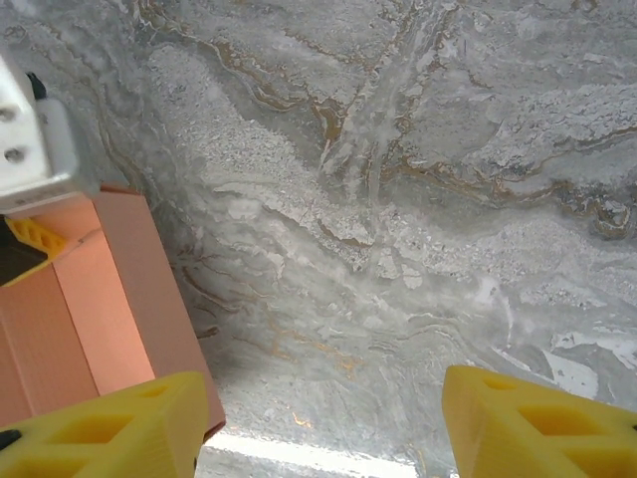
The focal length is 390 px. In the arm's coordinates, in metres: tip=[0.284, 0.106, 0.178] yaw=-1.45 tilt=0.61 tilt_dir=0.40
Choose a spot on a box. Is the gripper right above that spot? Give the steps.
Box: at (96, 324)
Where the gripper would land: (370, 328)
Gap right in the picture ≈ -0.172 m
Gap up in the picture ≈ 0.005 m
Picture right, in the arm's axes = (cos(yaw), sin(yaw)) = (cos(-1.45), sin(-1.45)) = (0.121, -0.993)
Picture up, in the arm's axes = (-sin(yaw), cos(yaw)) = (0.993, 0.121)
Move = gap right × picture right + gap up × picture up = -0.172 × (0.121, -0.993) + 0.005 × (0.993, 0.121) = (-0.016, 0.171) m
New position = tip + move = (0.284, 0.106) + (-0.016, 0.171) = (0.268, 0.277) m
Length of the move = √((-0.016)² + 0.171²) = 0.172 m
Lined up (within 0.02 m)? 0.172 ≥ 0.02, so no
